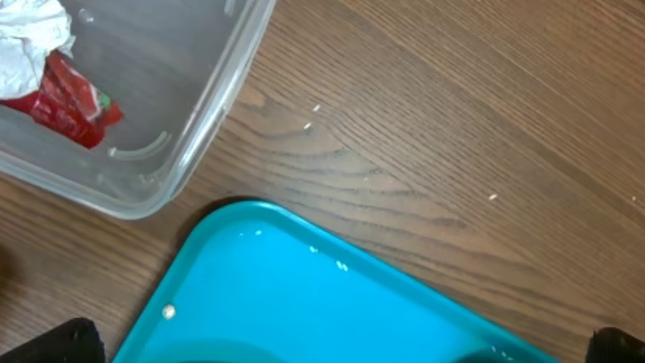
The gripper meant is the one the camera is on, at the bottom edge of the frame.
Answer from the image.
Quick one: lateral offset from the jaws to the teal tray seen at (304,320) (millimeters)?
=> Left: 30 mm.
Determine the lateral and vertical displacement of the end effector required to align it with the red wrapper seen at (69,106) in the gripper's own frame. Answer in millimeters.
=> Left: 163 mm / down: 26 mm.
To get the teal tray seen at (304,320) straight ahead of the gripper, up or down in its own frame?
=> Down.
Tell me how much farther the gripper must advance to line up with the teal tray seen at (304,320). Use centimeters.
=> ~21.4 cm.
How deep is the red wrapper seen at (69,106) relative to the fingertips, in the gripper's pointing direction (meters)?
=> ~0.211 m.
